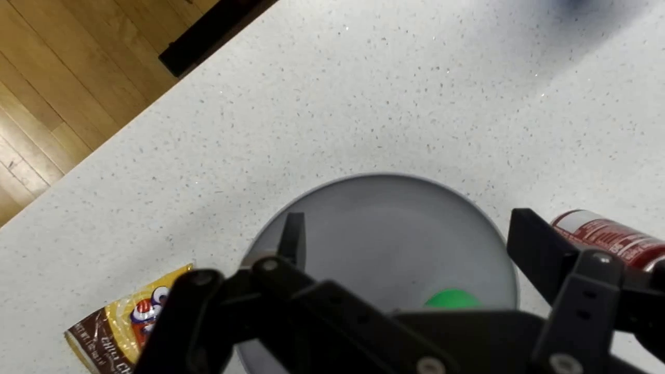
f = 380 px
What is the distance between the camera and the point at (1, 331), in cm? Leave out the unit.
34.8
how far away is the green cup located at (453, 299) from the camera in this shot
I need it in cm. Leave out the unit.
35.6
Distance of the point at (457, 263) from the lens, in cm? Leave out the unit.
35.4
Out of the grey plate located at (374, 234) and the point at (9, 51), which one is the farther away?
point at (9, 51)
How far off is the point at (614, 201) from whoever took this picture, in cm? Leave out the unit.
35.5
